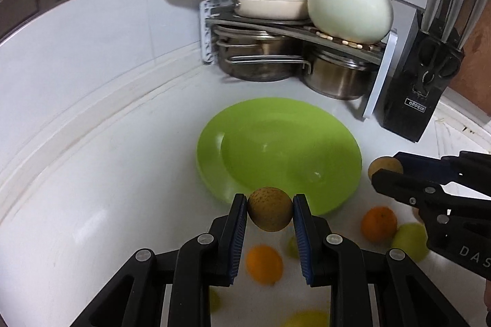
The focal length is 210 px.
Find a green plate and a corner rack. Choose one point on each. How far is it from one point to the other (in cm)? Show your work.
Green plate: pixel (238, 123), depth ≈ 31.2 cm
Corner rack: pixel (289, 27), depth ≈ 34.0 cm
Offset in the image plane ≈ 20.1 cm
Depth offset = 34.0 - 31.2 = 2.8 cm
Total distance = sqrt(offset in the image plane^2 + depth offset^2) = sqrt(20.1^2 + 2.8^2) = 20.3 cm
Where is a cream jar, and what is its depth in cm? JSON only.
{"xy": [351, 7], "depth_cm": 24.5}
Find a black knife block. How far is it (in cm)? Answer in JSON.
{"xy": [419, 78], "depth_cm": 26.8}
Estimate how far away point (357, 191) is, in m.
0.251
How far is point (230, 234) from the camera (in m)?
0.082
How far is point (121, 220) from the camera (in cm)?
19.2
